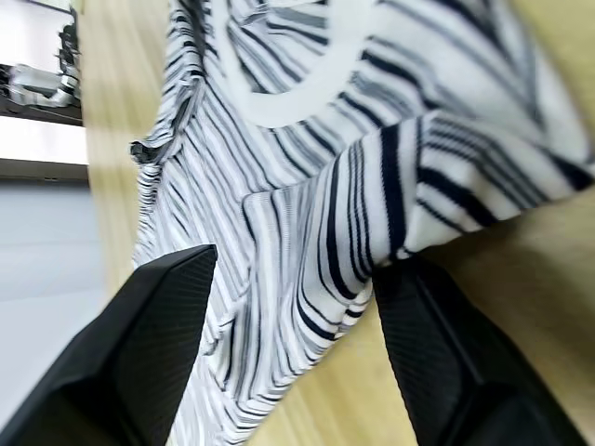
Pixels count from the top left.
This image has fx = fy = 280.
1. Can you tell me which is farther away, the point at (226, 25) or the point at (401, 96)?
the point at (226, 25)
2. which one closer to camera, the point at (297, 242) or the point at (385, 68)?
the point at (385, 68)
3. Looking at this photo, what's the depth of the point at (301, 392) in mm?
141 mm
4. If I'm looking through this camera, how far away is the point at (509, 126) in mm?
70 mm
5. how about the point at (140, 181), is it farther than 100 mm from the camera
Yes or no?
yes
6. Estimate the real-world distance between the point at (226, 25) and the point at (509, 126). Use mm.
170 mm
